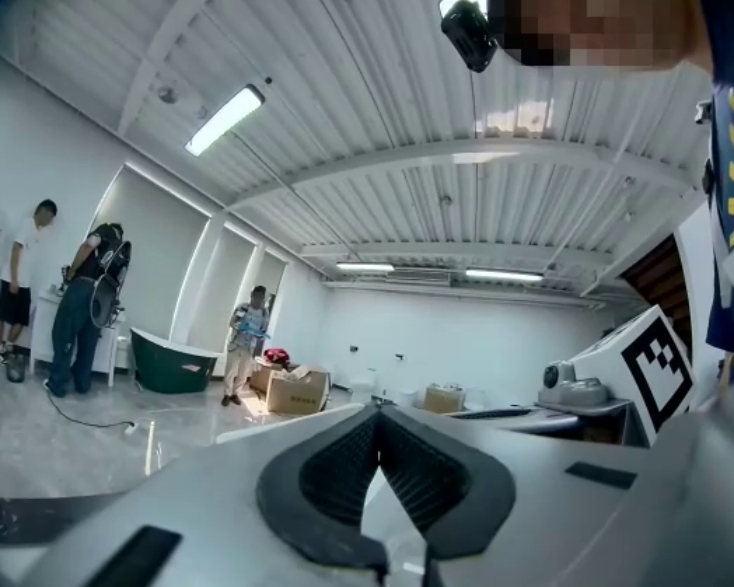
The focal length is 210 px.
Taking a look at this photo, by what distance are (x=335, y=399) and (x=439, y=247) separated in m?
3.46

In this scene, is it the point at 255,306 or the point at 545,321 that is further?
the point at 545,321

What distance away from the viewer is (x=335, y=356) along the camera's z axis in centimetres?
511.6

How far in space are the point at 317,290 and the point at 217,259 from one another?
8.511ft

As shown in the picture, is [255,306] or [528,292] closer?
[255,306]

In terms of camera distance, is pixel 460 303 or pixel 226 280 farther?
pixel 460 303

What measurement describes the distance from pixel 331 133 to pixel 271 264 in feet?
10.48

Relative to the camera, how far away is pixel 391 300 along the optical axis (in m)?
4.94

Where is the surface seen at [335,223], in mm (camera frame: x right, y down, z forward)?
(-525, -1164, 3408)

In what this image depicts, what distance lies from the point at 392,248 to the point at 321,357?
3375 millimetres

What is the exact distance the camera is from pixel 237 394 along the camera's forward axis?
2620 mm

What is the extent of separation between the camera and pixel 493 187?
6.279 feet

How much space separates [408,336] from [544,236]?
3.22 metres

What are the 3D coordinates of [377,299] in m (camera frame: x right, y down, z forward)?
(0.253, 0.134, 5.095)

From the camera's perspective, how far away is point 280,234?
156.44 inches

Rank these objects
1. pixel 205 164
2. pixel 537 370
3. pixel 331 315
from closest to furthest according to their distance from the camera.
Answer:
pixel 205 164
pixel 537 370
pixel 331 315

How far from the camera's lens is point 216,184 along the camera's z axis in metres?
2.67

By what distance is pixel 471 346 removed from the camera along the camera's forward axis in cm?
393.7

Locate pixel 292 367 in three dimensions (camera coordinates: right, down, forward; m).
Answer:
(-1.384, 1.351, 3.628)

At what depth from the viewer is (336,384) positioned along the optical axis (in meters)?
4.87

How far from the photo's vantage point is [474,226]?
2643 mm

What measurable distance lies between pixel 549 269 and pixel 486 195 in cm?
153.9

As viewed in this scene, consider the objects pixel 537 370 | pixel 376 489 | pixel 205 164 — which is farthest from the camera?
pixel 537 370
